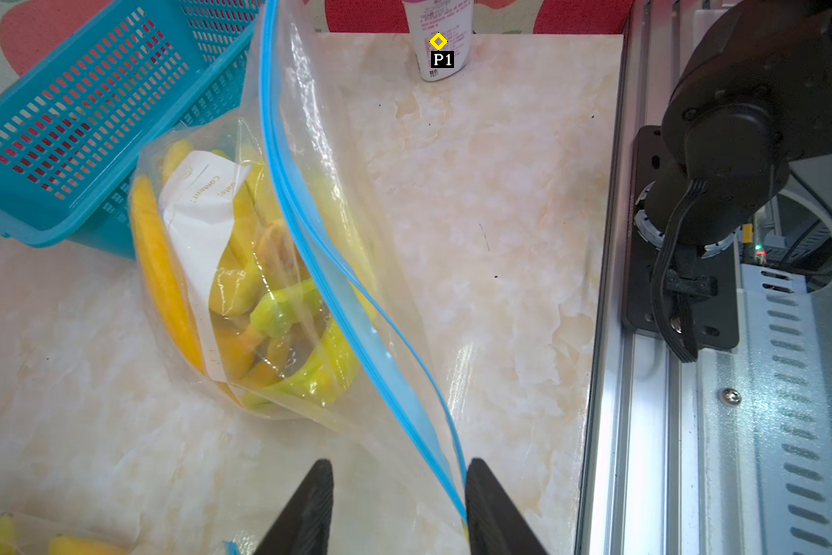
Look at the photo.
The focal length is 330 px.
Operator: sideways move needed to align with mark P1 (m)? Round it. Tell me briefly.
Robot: Probably 0.04 meters right.
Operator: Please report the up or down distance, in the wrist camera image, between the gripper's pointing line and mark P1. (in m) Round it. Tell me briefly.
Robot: Offset is 0.15 meters up.
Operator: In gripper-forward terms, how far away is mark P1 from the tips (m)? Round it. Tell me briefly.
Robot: 0.38 meters more.
